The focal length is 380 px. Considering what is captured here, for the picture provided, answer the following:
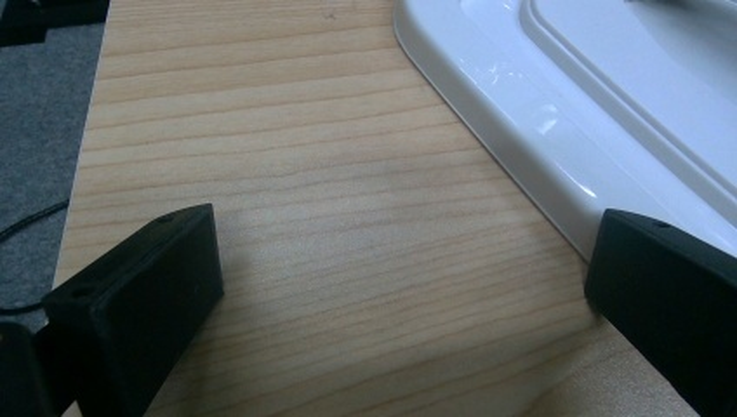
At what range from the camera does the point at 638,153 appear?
4.56 inches

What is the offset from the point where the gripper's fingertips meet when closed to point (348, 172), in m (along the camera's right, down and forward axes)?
(-0.016, -0.018, 0.001)

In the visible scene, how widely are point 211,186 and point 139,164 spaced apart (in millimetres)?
25

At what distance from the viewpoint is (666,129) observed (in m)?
0.117

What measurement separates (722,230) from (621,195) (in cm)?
3.3

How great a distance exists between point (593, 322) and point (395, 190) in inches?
2.50

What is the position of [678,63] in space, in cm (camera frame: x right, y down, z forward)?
(10.7, -5.0, 13.0)

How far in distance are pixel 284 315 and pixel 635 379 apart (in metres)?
0.089

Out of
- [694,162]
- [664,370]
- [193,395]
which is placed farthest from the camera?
[694,162]

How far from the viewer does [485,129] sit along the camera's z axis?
0.118m

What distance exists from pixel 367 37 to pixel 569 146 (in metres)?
0.079

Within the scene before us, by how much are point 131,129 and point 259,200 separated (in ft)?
0.167

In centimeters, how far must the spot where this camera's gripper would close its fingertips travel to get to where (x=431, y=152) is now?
2.7

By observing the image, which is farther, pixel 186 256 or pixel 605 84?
pixel 605 84

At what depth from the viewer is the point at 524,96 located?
0.117 m

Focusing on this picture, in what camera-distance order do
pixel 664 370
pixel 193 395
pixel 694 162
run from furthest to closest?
pixel 694 162 → pixel 193 395 → pixel 664 370

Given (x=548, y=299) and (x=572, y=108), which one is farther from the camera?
(x=572, y=108)

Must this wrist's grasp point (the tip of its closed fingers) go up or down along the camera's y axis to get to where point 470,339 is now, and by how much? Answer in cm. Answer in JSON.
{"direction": "down", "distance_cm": 2.6}

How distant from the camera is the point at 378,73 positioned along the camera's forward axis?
130mm

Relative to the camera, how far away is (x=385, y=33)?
13.7cm

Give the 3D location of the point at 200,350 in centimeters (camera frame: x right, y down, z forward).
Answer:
(-4.2, 3.5, 9.4)

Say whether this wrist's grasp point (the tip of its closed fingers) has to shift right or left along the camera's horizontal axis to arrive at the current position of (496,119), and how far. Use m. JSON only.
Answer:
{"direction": "right", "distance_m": 0.029}

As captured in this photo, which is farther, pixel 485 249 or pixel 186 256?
pixel 485 249

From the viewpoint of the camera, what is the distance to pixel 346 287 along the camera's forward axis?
0.101 metres

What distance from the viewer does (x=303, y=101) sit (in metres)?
0.125

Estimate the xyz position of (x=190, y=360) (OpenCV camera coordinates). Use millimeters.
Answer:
(-44, 38, 93)

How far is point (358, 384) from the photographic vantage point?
91 millimetres
